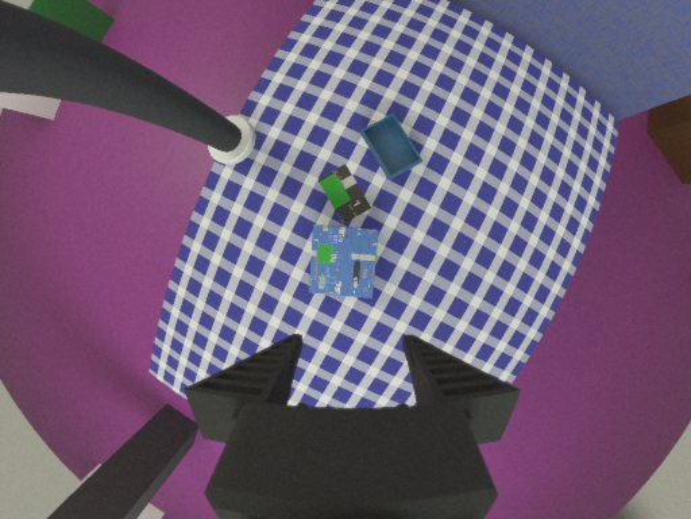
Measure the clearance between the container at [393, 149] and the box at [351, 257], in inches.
3.3 inches
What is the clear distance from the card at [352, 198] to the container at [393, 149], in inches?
1.9 inches
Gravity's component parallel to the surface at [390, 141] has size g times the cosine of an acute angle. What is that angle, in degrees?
90°
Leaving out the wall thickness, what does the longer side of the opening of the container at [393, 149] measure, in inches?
3.3 inches
